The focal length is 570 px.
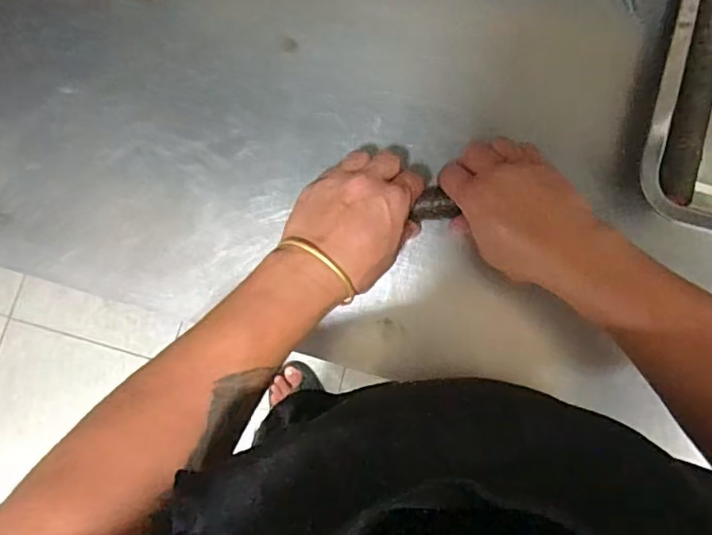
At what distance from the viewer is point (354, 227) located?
411mm

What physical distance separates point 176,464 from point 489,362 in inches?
11.14

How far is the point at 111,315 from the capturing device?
134.8 cm

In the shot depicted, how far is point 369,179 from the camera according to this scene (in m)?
0.424

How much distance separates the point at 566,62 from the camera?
0.498m

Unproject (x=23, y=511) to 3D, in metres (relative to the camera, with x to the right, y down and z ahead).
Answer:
(-0.163, 0.120, 0.300)

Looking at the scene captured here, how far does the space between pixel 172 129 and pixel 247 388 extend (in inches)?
11.47

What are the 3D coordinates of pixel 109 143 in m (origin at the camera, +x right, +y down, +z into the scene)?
(-0.231, -0.118, 0.558)

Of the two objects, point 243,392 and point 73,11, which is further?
point 73,11

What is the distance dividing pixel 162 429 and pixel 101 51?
0.405 metres

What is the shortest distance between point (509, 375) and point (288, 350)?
0.221 meters

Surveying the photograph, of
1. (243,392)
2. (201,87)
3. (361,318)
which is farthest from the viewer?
(201,87)

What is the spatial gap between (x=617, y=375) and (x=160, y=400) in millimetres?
361

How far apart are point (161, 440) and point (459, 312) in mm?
276

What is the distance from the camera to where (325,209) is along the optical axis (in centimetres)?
41.6

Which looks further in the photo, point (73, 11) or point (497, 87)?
point (73, 11)

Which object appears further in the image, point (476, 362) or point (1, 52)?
point (1, 52)

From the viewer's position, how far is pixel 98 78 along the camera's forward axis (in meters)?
0.568

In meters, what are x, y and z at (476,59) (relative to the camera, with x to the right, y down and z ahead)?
(0.113, -0.192, 0.514)

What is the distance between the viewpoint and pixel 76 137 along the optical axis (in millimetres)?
565

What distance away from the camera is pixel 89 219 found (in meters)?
0.549

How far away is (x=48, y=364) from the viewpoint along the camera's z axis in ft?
4.492

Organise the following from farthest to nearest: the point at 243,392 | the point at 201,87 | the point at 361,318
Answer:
the point at 201,87 > the point at 361,318 > the point at 243,392
